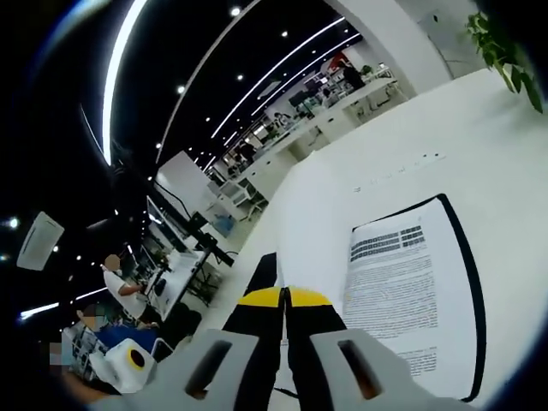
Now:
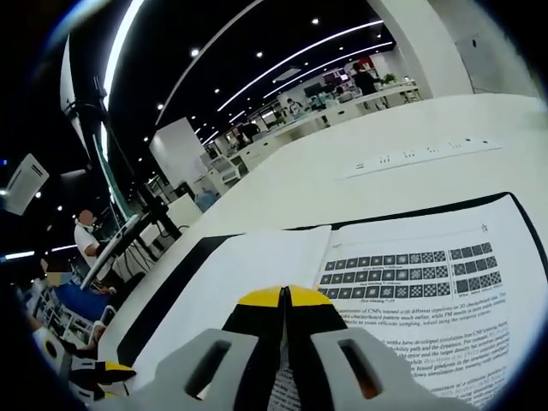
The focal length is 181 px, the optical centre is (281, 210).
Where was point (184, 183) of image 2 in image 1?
[196, 213]
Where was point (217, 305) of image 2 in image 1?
[303, 284]
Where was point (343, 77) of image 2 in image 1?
[323, 80]
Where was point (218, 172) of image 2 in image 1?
[228, 197]
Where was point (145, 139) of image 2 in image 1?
[150, 178]
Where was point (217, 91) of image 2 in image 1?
[207, 119]
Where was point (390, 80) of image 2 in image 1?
[368, 72]
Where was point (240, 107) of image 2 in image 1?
[231, 129]
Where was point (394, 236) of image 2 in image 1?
[378, 230]
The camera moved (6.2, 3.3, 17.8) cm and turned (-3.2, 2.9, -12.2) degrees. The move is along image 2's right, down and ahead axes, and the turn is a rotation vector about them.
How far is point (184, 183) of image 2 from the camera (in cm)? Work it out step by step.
In image 1: (196, 213)
Lens distortion: too large to triangulate
Depth by eye ≈ 404.9 cm
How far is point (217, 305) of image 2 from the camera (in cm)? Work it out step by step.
In image 1: (303, 284)
Lens distortion: too large to triangulate
Depth by eye ≈ 15.6 cm
